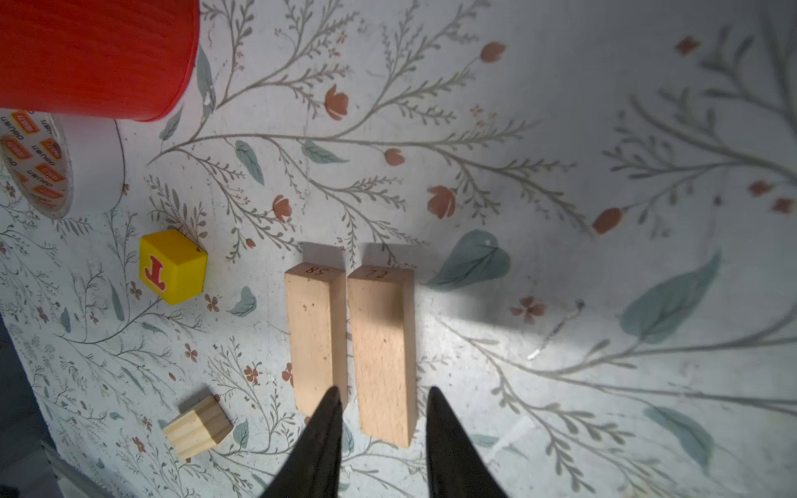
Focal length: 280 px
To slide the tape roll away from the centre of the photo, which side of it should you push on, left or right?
right

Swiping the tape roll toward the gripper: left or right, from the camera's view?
right

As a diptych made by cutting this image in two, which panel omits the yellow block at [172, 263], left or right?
right

